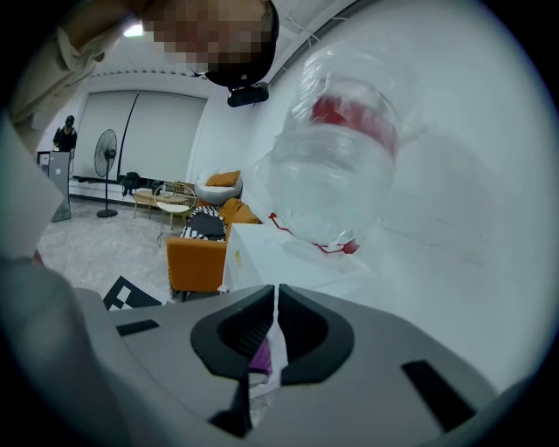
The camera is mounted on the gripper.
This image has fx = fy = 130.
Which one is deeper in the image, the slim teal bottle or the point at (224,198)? I can't answer that: there isn't a slim teal bottle in the photo.
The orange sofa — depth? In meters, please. 0.709 metres
